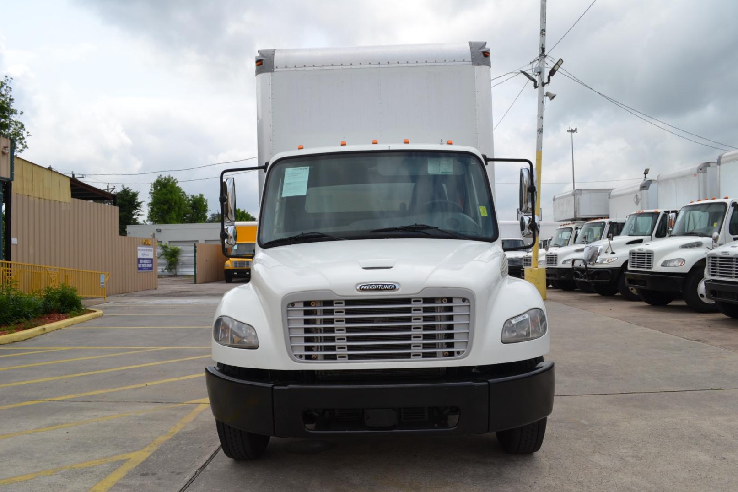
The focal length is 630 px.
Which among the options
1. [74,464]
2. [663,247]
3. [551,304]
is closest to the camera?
[74,464]

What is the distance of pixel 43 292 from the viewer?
14812mm

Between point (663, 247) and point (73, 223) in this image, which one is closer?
point (663, 247)

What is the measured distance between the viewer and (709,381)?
645 centimetres

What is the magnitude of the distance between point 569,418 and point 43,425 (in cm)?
442

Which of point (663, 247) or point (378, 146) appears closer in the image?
point (378, 146)

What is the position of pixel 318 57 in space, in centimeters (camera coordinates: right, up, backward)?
(-52, 192, -642)

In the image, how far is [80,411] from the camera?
19.0 feet

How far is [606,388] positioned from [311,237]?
3560 mm

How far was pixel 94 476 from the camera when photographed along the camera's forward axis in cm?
408

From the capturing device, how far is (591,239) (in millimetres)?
19070

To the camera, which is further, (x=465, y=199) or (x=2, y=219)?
(x=2, y=219)

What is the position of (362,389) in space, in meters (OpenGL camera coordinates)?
(-0.04, -0.80, -3.51)

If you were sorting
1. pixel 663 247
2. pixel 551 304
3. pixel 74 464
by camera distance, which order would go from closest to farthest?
pixel 74 464, pixel 663 247, pixel 551 304

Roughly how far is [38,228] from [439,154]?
16325 millimetres

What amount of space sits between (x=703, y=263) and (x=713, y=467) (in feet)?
31.2

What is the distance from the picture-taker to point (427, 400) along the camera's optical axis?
3514 millimetres

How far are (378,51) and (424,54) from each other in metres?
0.48

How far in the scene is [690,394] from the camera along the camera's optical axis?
591 cm

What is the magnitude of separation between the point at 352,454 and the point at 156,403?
2.50 m

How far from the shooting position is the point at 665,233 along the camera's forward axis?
50.2 ft

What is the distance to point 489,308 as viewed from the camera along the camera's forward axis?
3.79 metres

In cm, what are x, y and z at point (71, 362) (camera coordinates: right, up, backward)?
(-401, -157, -847)
